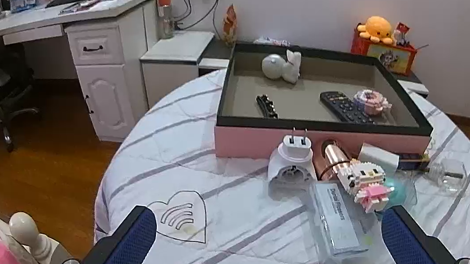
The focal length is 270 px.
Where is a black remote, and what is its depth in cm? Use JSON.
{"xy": [338, 102], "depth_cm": 42.0}
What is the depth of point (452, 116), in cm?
175.8
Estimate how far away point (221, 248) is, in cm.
23.1
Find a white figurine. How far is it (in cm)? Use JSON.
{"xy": [273, 66], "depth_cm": 46.1}
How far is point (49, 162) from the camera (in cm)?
115.2
